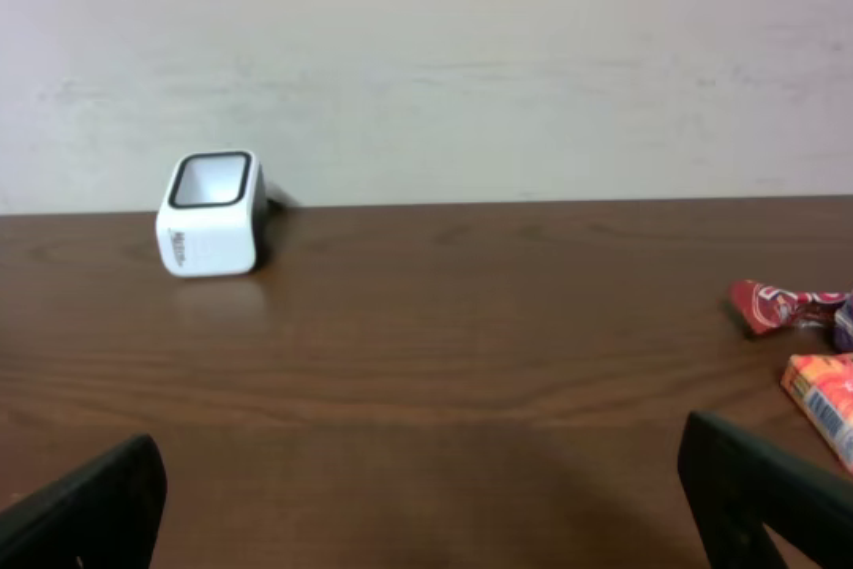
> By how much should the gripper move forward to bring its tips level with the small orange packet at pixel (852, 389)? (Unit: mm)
around 169 mm
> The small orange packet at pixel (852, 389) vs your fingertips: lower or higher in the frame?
higher
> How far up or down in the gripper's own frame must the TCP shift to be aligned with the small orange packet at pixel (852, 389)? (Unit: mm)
105 mm down
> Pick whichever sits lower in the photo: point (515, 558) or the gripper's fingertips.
point (515, 558)
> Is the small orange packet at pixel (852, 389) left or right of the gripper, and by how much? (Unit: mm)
253 mm right
